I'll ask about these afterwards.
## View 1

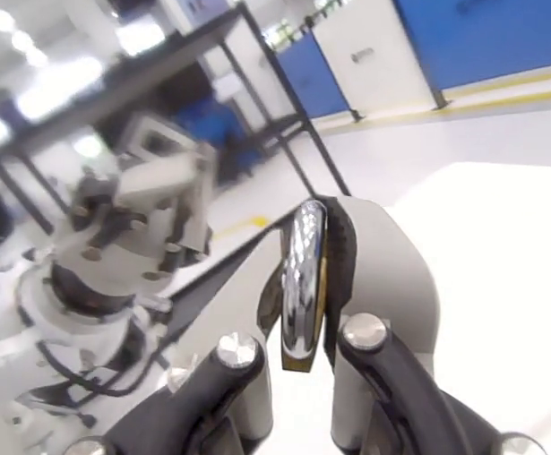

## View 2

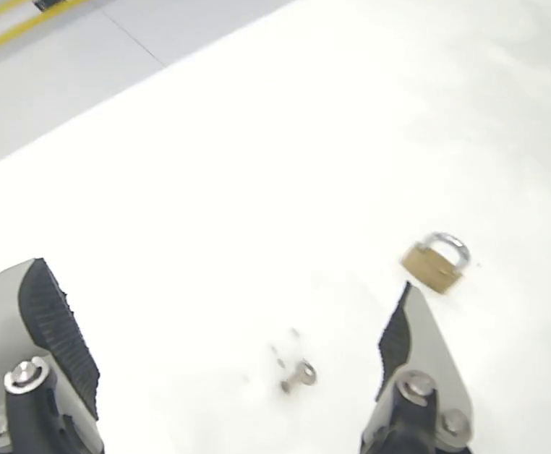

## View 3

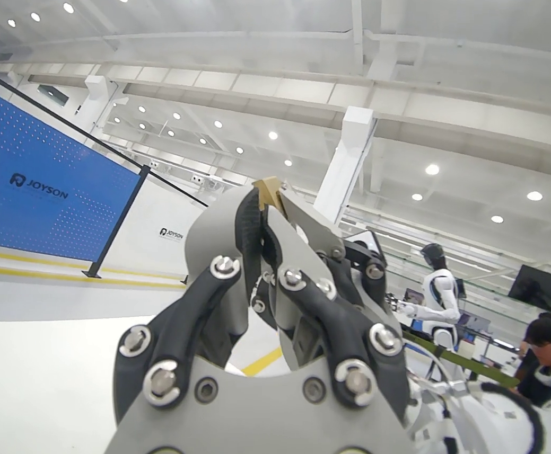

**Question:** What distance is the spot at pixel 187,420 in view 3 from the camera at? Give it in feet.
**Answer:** 0.2 ft

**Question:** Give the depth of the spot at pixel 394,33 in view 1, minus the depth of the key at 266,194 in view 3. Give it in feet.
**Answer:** 9.6 ft

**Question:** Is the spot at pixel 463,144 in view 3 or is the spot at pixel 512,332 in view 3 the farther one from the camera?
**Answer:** the spot at pixel 512,332 in view 3

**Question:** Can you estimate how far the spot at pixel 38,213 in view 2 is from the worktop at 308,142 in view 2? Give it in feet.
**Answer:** 1.0 ft

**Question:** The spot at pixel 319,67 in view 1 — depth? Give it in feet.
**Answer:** 14.0 ft

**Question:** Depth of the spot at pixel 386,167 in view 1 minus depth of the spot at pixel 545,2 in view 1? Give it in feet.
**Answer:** 2.6 ft

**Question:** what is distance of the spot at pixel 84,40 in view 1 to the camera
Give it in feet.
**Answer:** 17.1 ft

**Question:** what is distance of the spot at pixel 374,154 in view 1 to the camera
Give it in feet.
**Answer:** 10.5 ft

